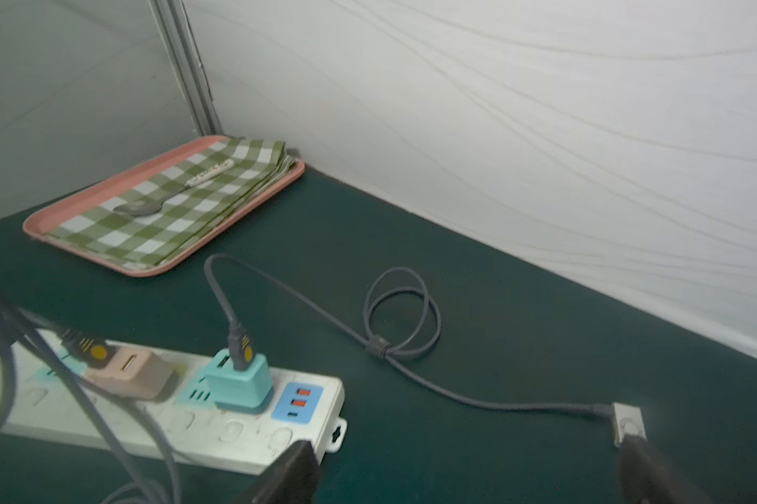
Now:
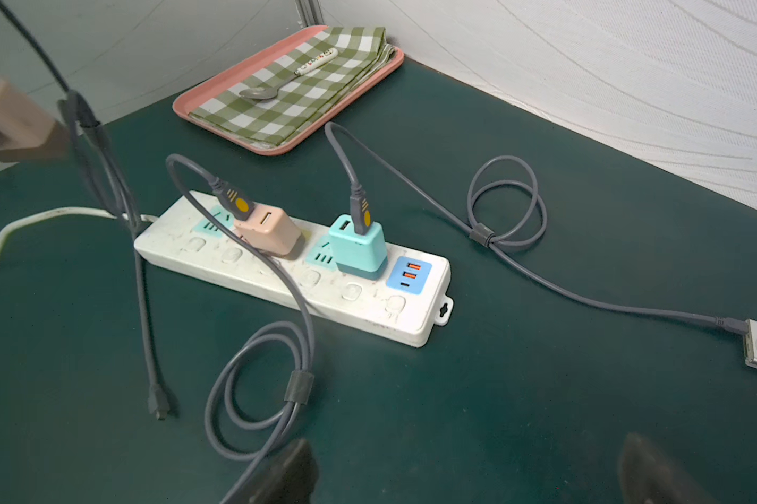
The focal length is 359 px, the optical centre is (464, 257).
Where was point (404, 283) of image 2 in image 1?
[292, 413]
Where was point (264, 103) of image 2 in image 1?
[144, 218]
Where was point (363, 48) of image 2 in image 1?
[261, 159]
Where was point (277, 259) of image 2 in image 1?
[141, 404]
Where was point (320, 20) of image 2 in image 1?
[217, 130]
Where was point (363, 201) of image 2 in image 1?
[242, 339]
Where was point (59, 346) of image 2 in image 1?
out of view
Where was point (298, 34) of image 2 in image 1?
[190, 145]
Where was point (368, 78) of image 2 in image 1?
[266, 189]
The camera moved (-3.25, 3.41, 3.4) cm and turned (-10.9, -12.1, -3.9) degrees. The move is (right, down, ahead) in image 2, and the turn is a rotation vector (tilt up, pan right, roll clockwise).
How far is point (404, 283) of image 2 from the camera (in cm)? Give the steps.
Same point in image 1: (292, 413)
Lens distortion: small, but non-square pixels can throw off triangulation
Depth by eye ~ 32.9 cm
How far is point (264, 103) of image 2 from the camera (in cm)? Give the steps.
Same point in image 1: (144, 218)
Lens distortion: small, but non-square pixels can throw off triangulation
Depth by eye ~ 53.5 cm
